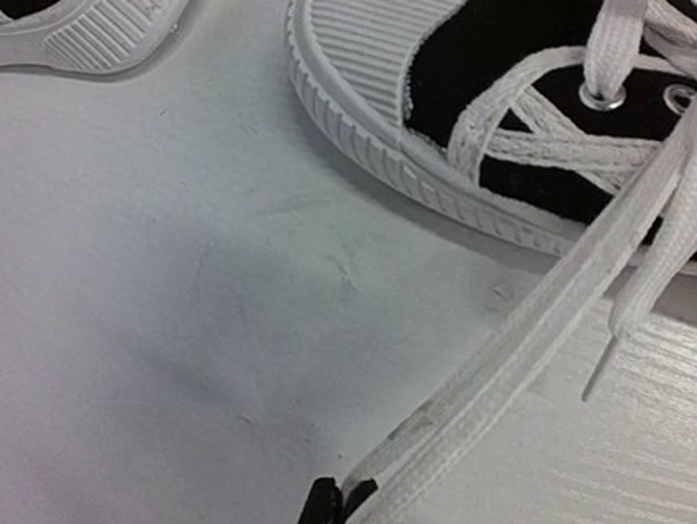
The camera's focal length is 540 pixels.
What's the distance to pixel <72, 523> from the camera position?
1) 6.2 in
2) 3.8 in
1)
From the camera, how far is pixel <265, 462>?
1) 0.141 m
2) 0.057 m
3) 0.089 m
1)
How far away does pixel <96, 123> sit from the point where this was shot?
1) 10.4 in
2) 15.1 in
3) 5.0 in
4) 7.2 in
4)
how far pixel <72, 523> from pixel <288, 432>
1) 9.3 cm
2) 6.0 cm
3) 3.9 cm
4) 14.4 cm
1)
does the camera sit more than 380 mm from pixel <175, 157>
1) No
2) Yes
1)
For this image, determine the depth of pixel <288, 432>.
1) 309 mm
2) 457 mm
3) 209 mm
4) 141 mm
4)
